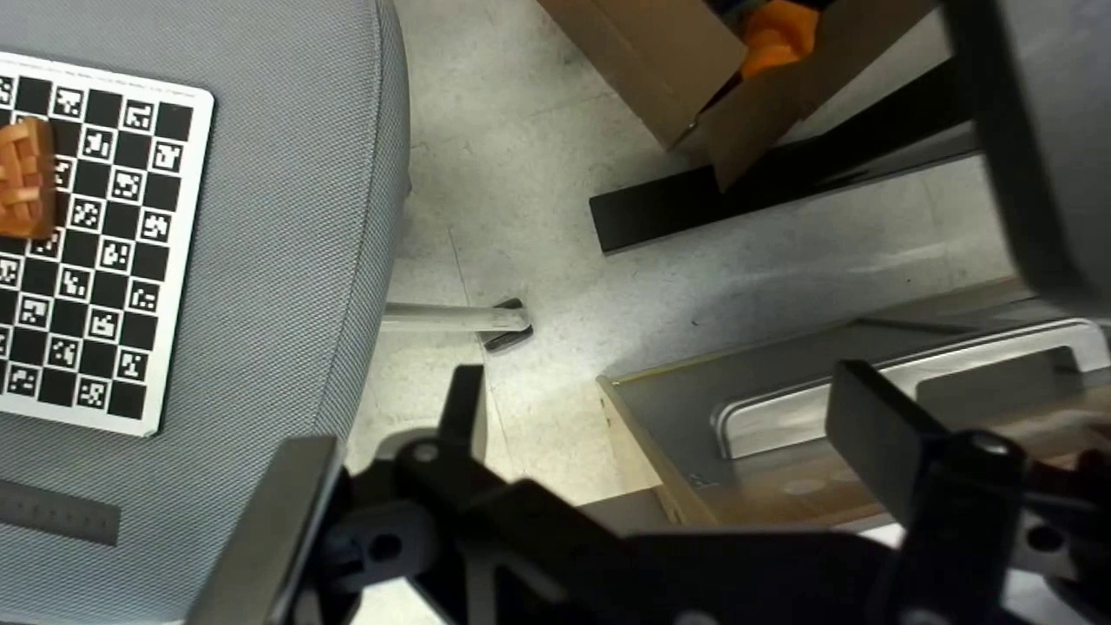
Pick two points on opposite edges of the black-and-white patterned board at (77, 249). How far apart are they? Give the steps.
Physical span ≈ 20.2 cm
Opposite edges: (49, 419), (108, 72)
Apparent span = √((108 − 49)² + (419 − 72)²) = 352 px
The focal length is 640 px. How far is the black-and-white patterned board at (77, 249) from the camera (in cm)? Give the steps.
Depth = focal length × physical span / apparent span = 640 × 20.2 / 352 = 36.7 cm
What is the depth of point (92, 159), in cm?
35.7
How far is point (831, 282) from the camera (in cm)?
85.2
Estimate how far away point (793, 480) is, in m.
0.34
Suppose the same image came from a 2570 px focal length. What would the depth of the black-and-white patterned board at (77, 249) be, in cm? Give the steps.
Depth = focal length × physical span / apparent span = 2570 × 20.2 / 352 = 147.5 cm
